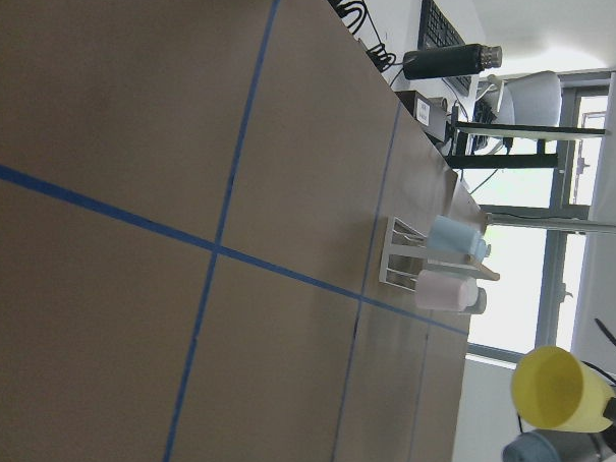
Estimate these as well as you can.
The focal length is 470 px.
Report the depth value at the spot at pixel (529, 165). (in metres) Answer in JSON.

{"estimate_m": 1.304}

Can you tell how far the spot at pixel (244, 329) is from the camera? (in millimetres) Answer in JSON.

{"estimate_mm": 611}

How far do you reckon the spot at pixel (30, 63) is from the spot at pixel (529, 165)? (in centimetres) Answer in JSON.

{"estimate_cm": 125.0}

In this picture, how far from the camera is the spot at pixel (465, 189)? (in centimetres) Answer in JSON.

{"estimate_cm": 136.7}

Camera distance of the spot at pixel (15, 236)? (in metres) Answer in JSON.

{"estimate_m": 0.374}

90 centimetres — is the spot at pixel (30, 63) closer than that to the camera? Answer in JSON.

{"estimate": true}

